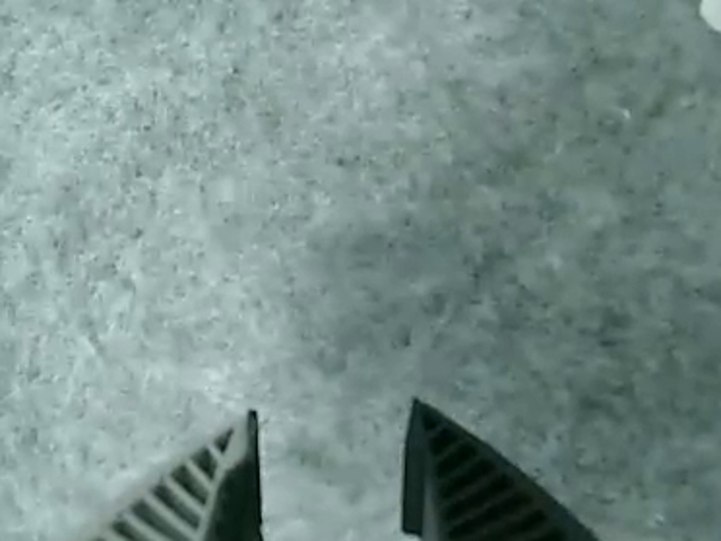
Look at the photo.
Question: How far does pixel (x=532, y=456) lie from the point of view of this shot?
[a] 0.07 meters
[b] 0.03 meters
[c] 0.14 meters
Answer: [c] 0.14 meters

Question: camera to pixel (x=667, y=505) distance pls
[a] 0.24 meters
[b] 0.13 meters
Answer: [b] 0.13 meters

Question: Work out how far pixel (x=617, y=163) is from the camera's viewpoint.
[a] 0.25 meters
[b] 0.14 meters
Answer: [b] 0.14 meters

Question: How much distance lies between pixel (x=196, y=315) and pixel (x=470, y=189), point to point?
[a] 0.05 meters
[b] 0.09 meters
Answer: [a] 0.05 meters

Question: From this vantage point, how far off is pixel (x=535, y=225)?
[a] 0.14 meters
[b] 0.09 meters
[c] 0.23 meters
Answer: [a] 0.14 meters

